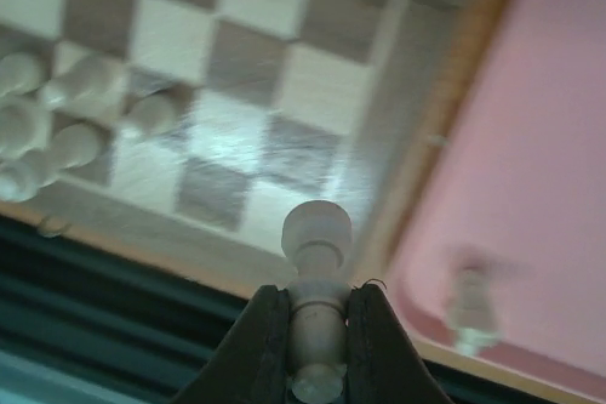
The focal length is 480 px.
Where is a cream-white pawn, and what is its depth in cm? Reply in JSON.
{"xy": [17, 181], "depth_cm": 16.2}
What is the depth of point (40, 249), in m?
0.278
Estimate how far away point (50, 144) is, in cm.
19.0
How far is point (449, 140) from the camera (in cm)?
20.3
